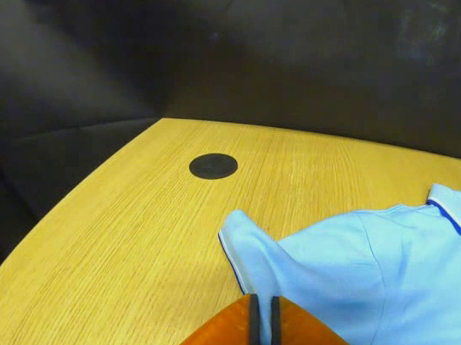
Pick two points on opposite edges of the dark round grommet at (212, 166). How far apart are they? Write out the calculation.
True size ≈ 5.1 cm
Edge pixels: (188, 166), (238, 166)
Size in the image = 238 − 188 = 50 px
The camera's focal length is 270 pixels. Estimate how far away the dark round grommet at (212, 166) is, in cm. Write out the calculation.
Depth = focal length × true size ÷ size in the image = 270 × 5.1 ÷ 50 = 27.5 cm
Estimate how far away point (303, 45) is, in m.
0.270
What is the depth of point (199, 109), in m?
0.341
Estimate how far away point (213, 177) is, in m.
0.254
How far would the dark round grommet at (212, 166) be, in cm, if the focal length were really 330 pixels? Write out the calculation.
Depth = focal length × true size ÷ size in the image = 330 × 5.1 ÷ 50 = 33.7 cm
